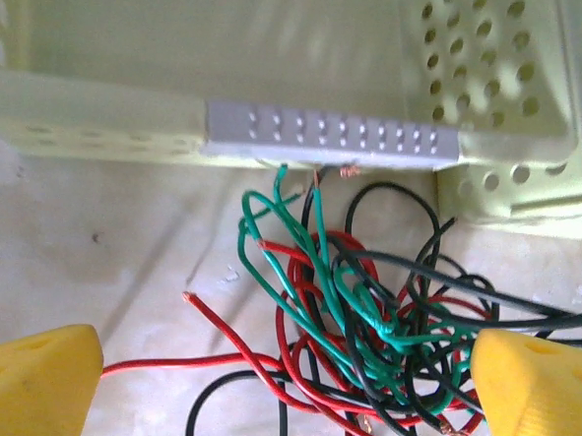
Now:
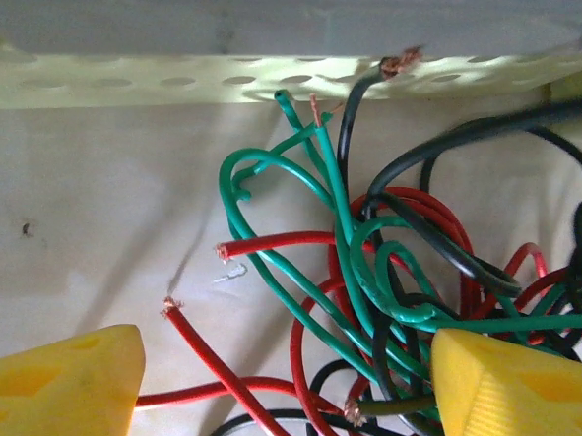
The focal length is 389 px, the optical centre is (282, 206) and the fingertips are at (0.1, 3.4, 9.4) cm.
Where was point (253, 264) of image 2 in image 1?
[247, 273]
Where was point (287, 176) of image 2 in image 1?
[270, 213]
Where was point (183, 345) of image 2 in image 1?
[195, 326]
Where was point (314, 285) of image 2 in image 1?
[291, 285]
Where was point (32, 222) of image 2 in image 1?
[100, 234]
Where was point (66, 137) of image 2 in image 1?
[126, 179]
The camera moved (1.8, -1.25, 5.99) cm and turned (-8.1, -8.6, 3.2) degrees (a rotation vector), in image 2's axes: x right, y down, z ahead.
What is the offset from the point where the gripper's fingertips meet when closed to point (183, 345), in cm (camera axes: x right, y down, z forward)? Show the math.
Match in image 1: (195, 326)
Lens distortion: small
Corrected for the turn = (195, 326) rotated by (8.1, 8.6, -3.2) degrees = (262, 269)
Shift in x = 262 - 183 = 79 px
Pixels from centre = 262 - 282 = -20 px
Depth = (focal length * move right - pixels from centre * move ahead) / shift = (389 * 1.8 - (-20) * 5.99) / 79 = (700.2 - (-119.8)) / 79 = 820 / 79 = 10.4 cm
Right of the camera = (x - centre x) * depth / focal length = (183 - 282) * 10.4 / 389 = -2.6 cm
Down from the camera = (y - centre y) * depth / focal length = (345 - 206) * 10.4 / 389 = 3.7 cm
Offset = (right, down, depth) - fingertips = (-2.6, 3.7, 10.4) - (0.1, 3.4, 9.4) = (-2.7, 0.3, 1.0) cm
Is that point where the fingertips would close? maybe
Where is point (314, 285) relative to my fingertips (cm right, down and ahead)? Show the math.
Match in image 1: (291, 285)
Lens distortion: small
Corrected for the turn = (291, 285) rotated by (8.1, 8.6, -3.2) degrees = (352, 227)
Shift in y = 227 - 285 = -58 px
Pixels from centre = 227 - 206 = 21 px
Depth = (focal length * move down - pixels from centre * move ahead) / shift = (389 * (-1.25) - 21 * 5.99) / (-58) = (-486.25 - 125.79) / (-58) = -612.04 / (-58) = 10.6 cm
Right of the camera = (x - centre x) * depth / focal length = (314 - 282) * 10.6 / 389 = 0.9 cm
Down from the camera = (y - centre y) * depth / focal length = (285 - 206) * 10.6 / 389 = 2.2 cm
Offset = (right, down, depth) - fingertips = (0.9, 2.2, 10.6) - (0.1, 3.4, 9.4) = (0.8, -1.2, 1.2) cm
Is that point where the fingertips would close? no
